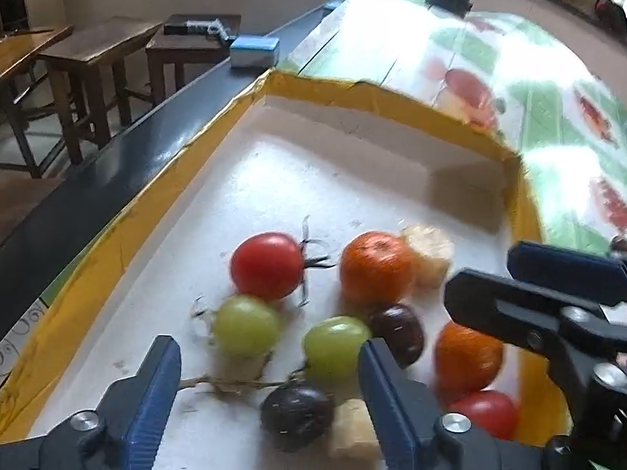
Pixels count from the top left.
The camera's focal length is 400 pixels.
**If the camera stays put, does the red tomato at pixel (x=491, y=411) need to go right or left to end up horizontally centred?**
left

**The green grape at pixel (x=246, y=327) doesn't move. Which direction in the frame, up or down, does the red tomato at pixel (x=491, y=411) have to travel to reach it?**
up

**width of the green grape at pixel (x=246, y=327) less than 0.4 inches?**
no

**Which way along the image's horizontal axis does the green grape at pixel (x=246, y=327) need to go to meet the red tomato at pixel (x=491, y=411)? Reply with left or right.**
right

